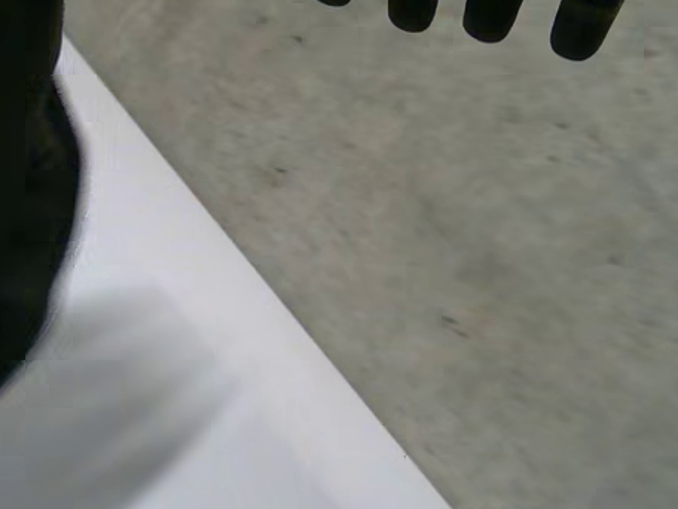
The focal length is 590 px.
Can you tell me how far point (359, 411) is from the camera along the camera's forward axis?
0.517 meters

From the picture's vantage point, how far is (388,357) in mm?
540

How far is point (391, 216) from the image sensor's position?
52.2 centimetres

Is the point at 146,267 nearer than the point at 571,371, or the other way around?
the point at 146,267

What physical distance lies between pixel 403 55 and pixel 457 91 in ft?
0.181

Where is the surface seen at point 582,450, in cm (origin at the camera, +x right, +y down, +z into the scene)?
(21.0, 16.9, 52.3)

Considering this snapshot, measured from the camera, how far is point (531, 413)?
52.6 cm

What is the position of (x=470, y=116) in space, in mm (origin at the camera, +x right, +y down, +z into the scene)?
(111, -117, 501)

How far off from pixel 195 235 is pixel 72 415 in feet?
0.847

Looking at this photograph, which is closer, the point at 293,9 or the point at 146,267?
the point at 146,267

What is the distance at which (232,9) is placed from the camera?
521 millimetres

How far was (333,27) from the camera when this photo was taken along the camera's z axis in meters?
0.509

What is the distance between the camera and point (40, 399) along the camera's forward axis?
8.92 inches

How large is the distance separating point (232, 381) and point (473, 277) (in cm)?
24.6

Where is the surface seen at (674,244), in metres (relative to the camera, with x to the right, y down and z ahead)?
(0.272, -0.008, 0.489)

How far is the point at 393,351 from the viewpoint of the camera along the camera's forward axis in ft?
1.766

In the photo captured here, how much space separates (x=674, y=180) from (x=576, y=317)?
0.135 m

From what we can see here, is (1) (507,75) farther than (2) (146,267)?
Yes

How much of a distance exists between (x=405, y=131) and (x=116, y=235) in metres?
0.264

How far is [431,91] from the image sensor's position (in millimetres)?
503

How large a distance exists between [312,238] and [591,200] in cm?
23.8
